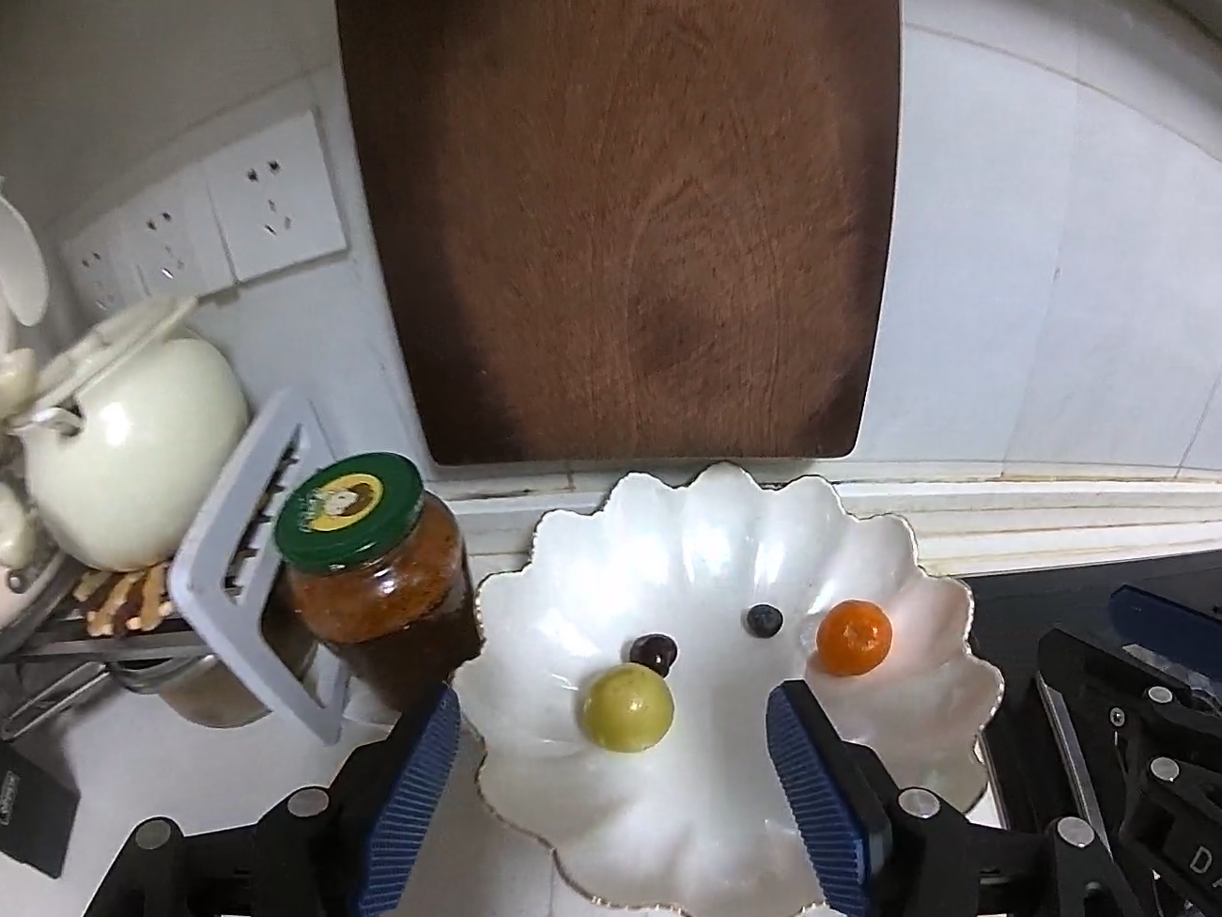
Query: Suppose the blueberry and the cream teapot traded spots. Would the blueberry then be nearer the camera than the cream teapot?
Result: yes
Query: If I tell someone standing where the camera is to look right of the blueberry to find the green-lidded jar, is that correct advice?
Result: no
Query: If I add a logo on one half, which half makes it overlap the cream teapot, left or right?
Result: left
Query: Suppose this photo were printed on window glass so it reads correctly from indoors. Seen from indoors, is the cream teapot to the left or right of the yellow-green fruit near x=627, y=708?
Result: left
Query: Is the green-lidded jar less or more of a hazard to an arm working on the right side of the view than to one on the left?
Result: less
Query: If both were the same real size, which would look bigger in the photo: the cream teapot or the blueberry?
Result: the cream teapot
